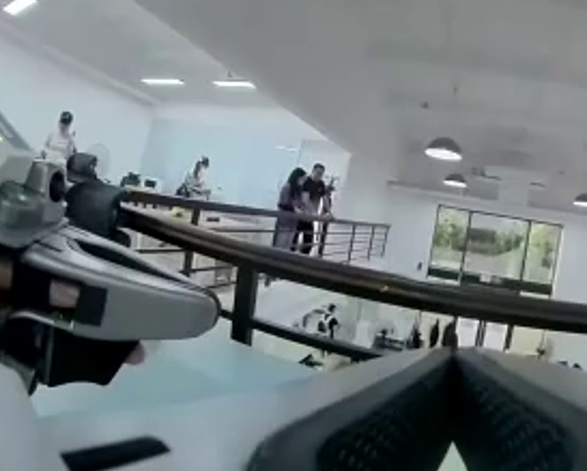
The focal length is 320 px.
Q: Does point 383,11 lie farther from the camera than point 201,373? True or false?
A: True.
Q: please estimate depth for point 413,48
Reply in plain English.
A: Close to 138.3 in.
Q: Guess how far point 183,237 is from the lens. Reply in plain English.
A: Roughly 45.6 in from the viewpoint.
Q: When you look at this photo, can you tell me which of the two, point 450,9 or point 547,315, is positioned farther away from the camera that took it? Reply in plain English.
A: Point 450,9, it's more distant.
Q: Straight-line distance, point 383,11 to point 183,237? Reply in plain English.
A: They're about 133.9 in apart.
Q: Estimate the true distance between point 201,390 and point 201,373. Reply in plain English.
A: The distance is about 2.6 in.
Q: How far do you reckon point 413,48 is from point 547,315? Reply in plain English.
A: It comes to 155.6 in.
